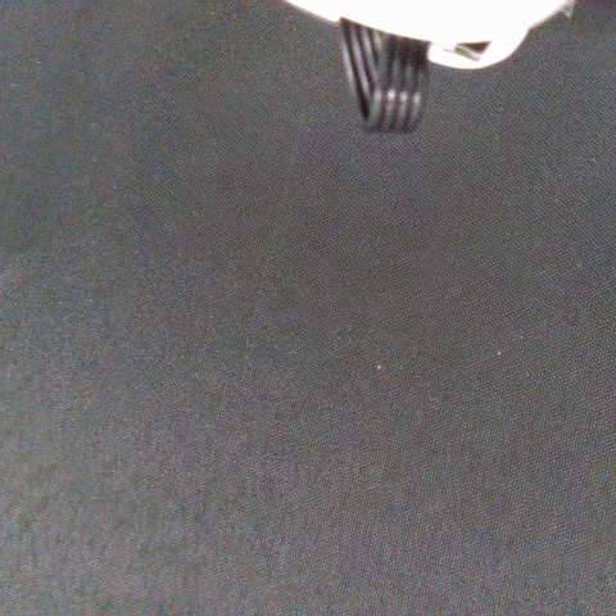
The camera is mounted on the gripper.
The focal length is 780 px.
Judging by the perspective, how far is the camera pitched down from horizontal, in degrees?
76 degrees.
